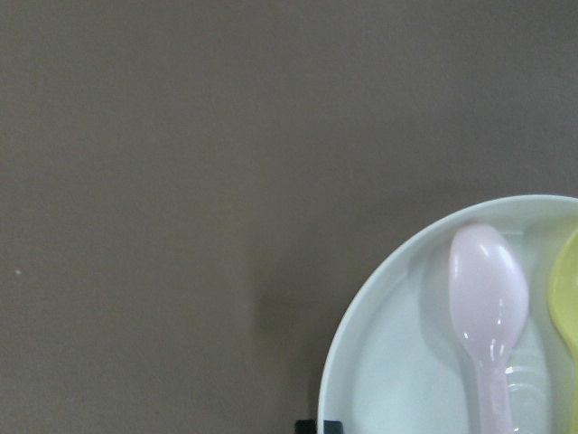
camera-nearest of the surface at (461,208) and the surface at (63,109)	The surface at (63,109)
the plate at (397,363) range from camera	16.9cm
the surface at (461,223) depth estimate	16.9cm
the surface at (286,227) z distance from camera	16.4cm
the surface at (475,200) distance from lens	17.8cm
camera depth of the surface at (544,376)	17.8cm
viewer distance to the surface at (562,133)	18.4cm
point-to-point distance the surface at (63,109)–the plate at (397,363)	16.1cm
